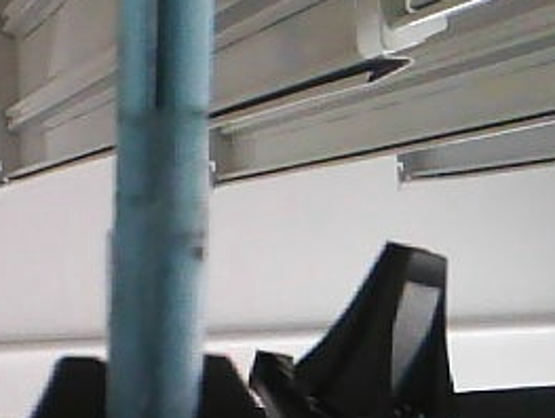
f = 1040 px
### What is the true 3D distance from the handle at pixel (157, 127) to point (461, 93)? Tell me briefly.
About 81.7cm, straight-line.

### So which is further, point (494, 119) or the handle at pixel (157, 127)? Tell me briefly.
point (494, 119)

### Distance of point (467, 237) from camera < 200cm? Yes or no?
Yes

### Is point (380, 41) less than 23cm from the camera? Yes or no?
No

### From where this photo was taken, how far away is point (239, 9)? Tell me briefly.
About 64.2cm from the camera.

### What's nearer the camera in this picture, point (547, 205) or point (461, 93)? Tell me briefly.
Going with point (461, 93).

### Let me know the depth of point (376, 404). Tell me briefly.
Maybe 43.4cm.

